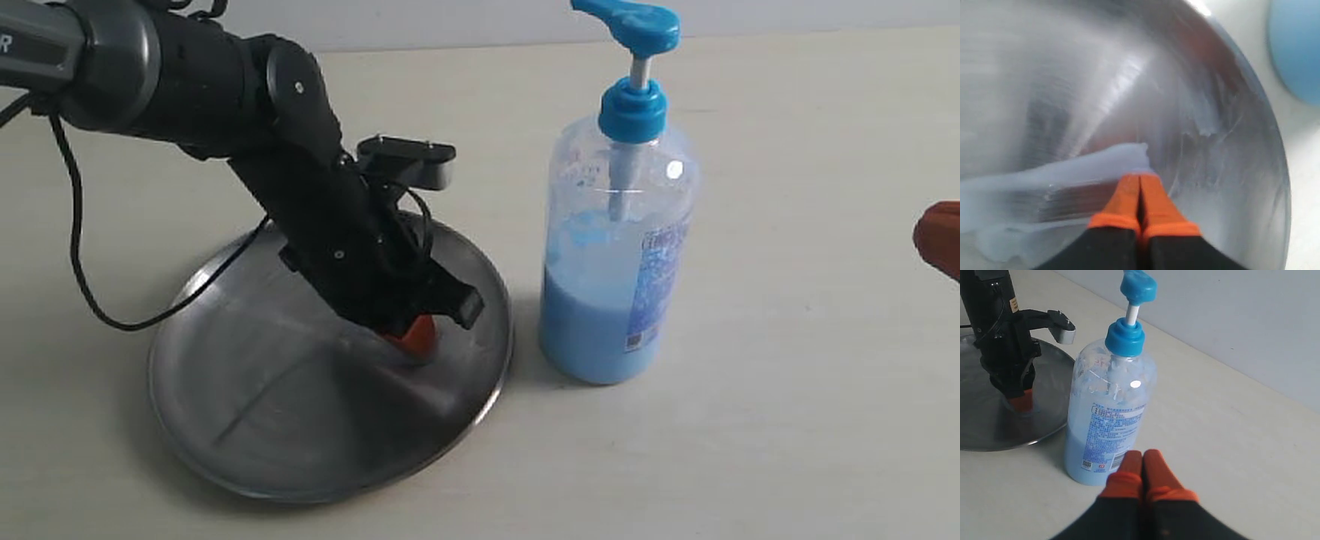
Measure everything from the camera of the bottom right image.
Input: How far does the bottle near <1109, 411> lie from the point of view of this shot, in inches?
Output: I'd say 10.3 inches.
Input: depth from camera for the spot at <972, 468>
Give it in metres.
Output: The depth is 0.343 metres.
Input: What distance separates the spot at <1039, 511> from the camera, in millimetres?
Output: It's roughly 326 millimetres from the lens.
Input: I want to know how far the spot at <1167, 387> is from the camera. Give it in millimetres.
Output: Depth: 544 millimetres.
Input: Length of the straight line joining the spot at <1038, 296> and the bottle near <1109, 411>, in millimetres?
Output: They're about 524 millimetres apart.
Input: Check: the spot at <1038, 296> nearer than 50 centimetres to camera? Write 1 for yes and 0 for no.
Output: 0
